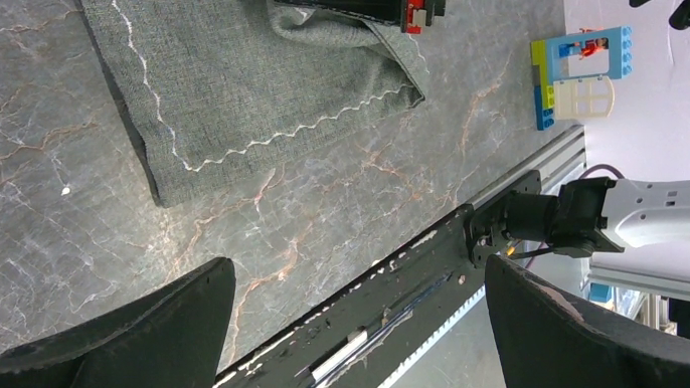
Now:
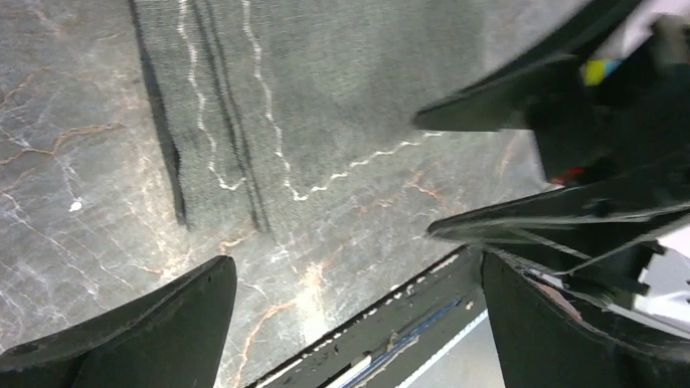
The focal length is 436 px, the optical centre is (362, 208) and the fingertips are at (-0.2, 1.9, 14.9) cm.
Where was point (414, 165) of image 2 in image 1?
[367, 146]
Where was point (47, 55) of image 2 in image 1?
[29, 74]
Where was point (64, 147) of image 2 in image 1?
[51, 143]
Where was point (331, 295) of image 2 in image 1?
[311, 269]
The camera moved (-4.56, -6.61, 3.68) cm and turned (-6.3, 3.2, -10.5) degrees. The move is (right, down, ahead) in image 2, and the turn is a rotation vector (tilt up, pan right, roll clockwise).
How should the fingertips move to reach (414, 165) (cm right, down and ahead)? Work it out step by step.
In image 1: (367, 146)
Lens distortion: small
Corrected for the turn = (367, 146) rotated by (6.3, -3.2, 10.5) degrees = (359, 96)
Shift in y = 96 − 165 = -69 px
Pixels from centre = 96 − 208 = -112 px
Depth = (focal length × move down − pixels from centre × move ahead) / shift = (436 × (-6.61) − (-112) × 3.68) / (-69) = (-2881.96 − (-412.16)) / (-69) = -2469.8 / (-69) = 35.8 cm
Right of the camera = (x − centre x) × depth / focal length = (414 − 362) × 35.8 / 436 = 4.3 cm
Down from the camera = (y − centre y) × depth / focal length = (165 − 208) × 35.8 / 436 = -3.5 cm
From the fingertips = (right, down, depth) − fingertips = (4.3, -3.5, 35.8) − (-0.2, 1.9, 14.9) = (4.5, -5.4, 20.9) cm
Is that point where the fingertips would close? no
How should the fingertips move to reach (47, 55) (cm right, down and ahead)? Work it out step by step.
In image 1: (29, 74)
Lens distortion: small
Corrected for the turn = (29, 74) rotated by (6.3, -3.2, 10.5) degrees = (8, -56)
Shift in y = -56 − 55 = -111 px
Pixels from centre = -56 − 208 = -264 px
Depth = (focal length × move down − pixels from centre × move ahead) / shift = (436 × (-6.61) − (-264) × 3.68) / (-111) = (-2881.96 − (-971.52)) / (-111) = -1910.44 / (-111) = 17.2 cm
Right of the camera ≈ -12.6 cm
Down from the camera ≈ -6.1 cm
From the fingertips = (right, down, depth) − fingertips = (-12.6, -6.1, 17.2) − (-0.2, 1.9, 14.9) = (-12.4, -8.0, 2.3) cm
Is that point where the fingertips would close? no
